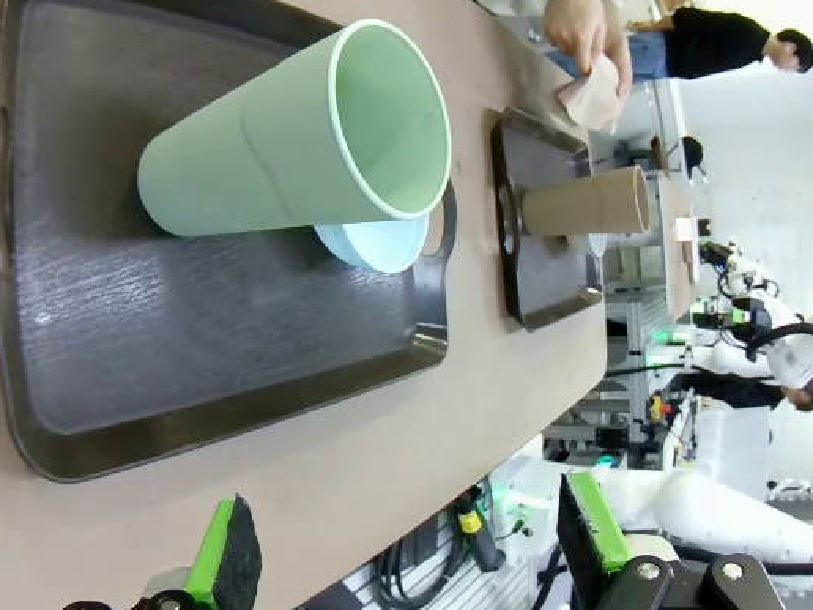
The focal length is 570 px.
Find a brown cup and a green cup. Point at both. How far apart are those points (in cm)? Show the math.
Brown cup: at (610, 204), depth: about 65.3 cm
Green cup: at (336, 137), depth: about 20.3 cm
Offset across the image: about 30.6 cm
Depth offset = 65.3 - 20.3 = 45.0 cm
Straight-line distance = sqrt(offset across the image^2 + depth offset^2) = sqrt(30.6^2 + 45.0^2) = 54.4 cm
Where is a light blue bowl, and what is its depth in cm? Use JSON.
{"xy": [378, 245], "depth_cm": 39.7}
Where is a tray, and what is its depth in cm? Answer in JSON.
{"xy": [150, 345], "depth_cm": 30.9}
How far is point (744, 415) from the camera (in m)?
2.188
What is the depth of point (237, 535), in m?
0.117
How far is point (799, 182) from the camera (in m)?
4.071
